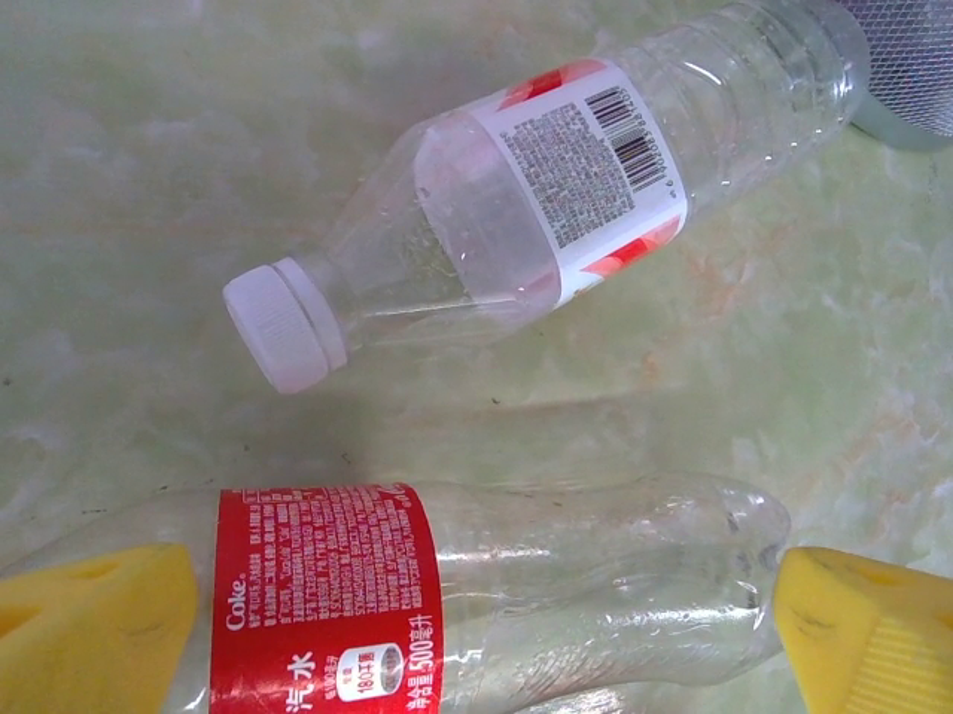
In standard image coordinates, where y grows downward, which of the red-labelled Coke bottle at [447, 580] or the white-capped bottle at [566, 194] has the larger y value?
the red-labelled Coke bottle
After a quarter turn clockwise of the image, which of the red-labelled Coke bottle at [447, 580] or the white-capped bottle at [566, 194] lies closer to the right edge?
the white-capped bottle
